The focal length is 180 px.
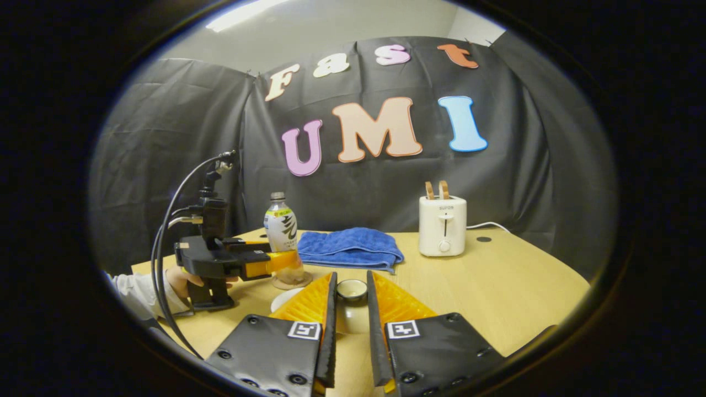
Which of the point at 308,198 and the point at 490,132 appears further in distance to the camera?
the point at 308,198

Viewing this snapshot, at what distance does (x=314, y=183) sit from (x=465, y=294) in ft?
2.695

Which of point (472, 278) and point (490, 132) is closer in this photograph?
point (472, 278)

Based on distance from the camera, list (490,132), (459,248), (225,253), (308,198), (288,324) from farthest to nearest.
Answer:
(308,198), (490,132), (459,248), (225,253), (288,324)

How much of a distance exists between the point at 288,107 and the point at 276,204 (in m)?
0.979

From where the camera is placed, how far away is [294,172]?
919 millimetres

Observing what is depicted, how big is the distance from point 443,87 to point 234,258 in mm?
984

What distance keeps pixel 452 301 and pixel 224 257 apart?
14.16 inches

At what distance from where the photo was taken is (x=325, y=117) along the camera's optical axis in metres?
0.828

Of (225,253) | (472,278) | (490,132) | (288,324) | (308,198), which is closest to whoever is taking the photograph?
(288,324)

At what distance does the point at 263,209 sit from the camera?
1005 millimetres

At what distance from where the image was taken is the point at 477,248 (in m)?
0.412

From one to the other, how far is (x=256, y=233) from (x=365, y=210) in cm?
56.5

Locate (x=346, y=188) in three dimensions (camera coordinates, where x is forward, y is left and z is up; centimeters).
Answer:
(82.0, 3.9, 7.1)

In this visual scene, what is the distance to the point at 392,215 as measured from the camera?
752 millimetres

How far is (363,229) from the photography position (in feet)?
1.794

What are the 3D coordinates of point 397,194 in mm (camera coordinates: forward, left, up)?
(733, -184, 38)

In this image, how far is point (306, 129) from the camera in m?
0.866

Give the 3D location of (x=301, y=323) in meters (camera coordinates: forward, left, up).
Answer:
(0.061, 0.024, -0.064)

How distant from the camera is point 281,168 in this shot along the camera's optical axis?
0.945 metres

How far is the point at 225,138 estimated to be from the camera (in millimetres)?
913

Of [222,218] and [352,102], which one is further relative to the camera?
[352,102]

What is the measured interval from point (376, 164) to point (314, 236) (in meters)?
0.434
